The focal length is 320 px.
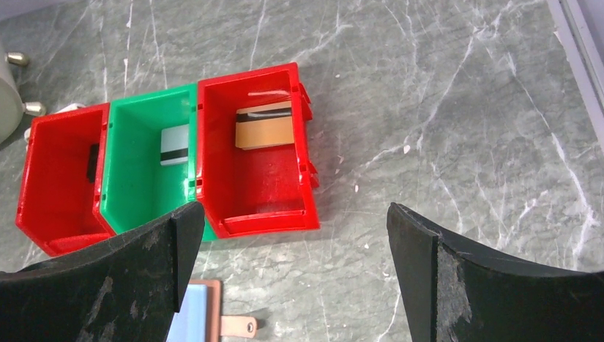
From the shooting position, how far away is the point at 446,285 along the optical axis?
8.5 cm

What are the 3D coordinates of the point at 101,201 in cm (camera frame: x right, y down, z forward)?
(-22.8, 3.4, 36.1)

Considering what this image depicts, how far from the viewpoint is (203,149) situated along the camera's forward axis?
34.5 centimetres

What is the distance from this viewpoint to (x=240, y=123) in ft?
1.360

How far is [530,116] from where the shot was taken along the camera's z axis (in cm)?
35.3

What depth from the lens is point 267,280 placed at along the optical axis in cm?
37.5

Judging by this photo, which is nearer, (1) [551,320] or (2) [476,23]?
(1) [551,320]

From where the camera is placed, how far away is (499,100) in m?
0.365

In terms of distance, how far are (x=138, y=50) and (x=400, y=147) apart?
442 millimetres

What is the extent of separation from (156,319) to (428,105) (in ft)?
1.208

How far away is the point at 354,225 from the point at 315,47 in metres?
0.250

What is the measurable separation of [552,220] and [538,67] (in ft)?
0.585

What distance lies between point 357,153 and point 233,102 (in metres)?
0.167

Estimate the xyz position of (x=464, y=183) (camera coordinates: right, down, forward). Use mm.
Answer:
(182, 14, 351)

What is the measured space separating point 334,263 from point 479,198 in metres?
0.176

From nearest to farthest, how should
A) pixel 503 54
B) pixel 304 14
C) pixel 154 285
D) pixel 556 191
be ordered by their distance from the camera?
1. pixel 154 285
2. pixel 556 191
3. pixel 503 54
4. pixel 304 14

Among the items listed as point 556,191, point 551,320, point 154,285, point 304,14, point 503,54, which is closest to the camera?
point 551,320

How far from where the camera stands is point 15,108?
479 millimetres

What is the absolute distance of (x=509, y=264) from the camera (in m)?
0.071

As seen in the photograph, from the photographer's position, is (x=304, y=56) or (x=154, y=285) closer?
(x=154, y=285)

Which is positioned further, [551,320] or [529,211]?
[529,211]

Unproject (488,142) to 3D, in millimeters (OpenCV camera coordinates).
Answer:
(212, -33, 356)

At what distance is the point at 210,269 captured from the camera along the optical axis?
39.5 centimetres
